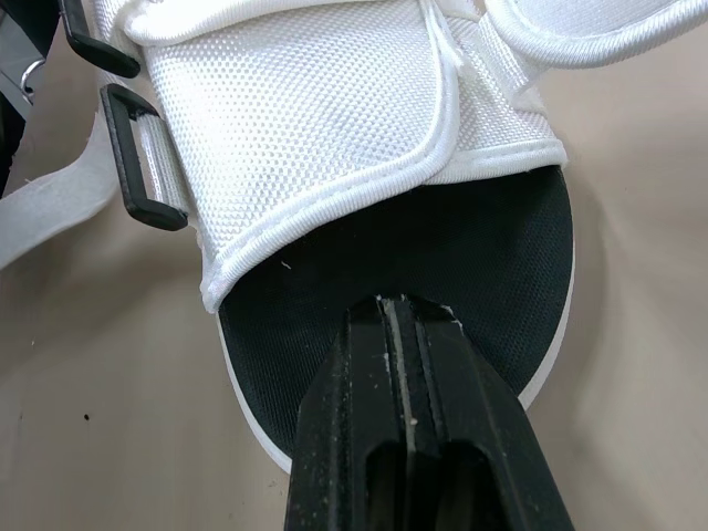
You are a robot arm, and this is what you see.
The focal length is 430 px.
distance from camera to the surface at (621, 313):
4.6 inches
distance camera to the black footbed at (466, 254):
4.4 inches
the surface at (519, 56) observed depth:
4.1 inches
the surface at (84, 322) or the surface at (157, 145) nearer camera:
the surface at (157, 145)
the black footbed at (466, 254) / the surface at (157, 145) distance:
3.2 inches
